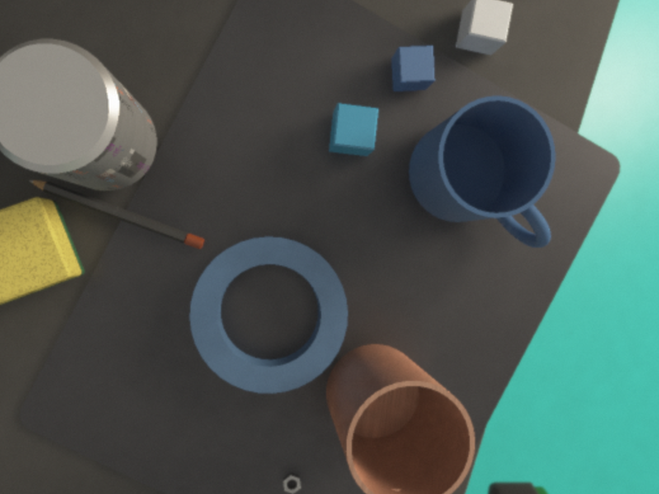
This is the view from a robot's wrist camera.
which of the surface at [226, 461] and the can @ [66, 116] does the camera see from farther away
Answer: The more distant is the surface at [226, 461].
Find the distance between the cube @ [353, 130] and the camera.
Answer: Close to 39.6 cm.
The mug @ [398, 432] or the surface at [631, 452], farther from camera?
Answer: The surface at [631, 452] lies farther out.
